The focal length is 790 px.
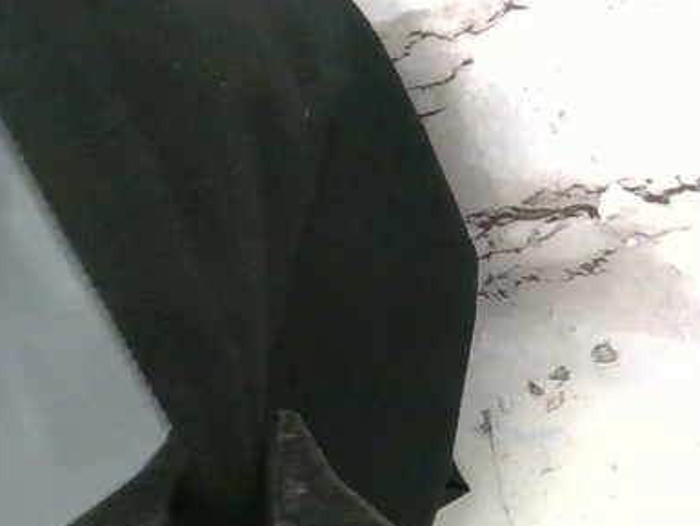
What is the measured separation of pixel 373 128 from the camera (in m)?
0.19

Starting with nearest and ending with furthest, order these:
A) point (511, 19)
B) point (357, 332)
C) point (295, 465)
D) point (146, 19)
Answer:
point (295, 465) < point (146, 19) < point (357, 332) < point (511, 19)

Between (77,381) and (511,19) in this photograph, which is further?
(77,381)

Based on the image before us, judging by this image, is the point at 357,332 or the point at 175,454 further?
the point at 357,332

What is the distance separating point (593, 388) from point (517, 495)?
0.04m

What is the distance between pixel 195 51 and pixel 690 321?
0.13 meters

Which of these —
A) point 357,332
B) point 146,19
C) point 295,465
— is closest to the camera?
point 295,465

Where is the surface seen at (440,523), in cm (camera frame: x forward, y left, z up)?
(22.2, -2.5, -7.4)

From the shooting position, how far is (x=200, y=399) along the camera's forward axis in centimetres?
11.6

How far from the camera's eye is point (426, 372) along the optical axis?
185 millimetres

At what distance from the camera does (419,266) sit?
0.19 meters

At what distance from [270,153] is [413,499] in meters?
0.09

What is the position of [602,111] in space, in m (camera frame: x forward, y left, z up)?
(0.193, -0.058, 0.035)

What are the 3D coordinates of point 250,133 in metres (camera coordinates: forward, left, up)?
(0.151, 0.019, 0.024)

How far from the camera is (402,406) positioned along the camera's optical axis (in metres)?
0.18

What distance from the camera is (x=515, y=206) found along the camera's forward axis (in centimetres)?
20.3

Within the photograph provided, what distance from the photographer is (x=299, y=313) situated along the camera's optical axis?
16.1 cm

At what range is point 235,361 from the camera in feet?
0.41

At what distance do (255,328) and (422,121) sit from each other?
0.09 meters

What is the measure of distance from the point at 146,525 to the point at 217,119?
0.264ft

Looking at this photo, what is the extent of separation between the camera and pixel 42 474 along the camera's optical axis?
232 millimetres

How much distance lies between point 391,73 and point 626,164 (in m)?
0.06
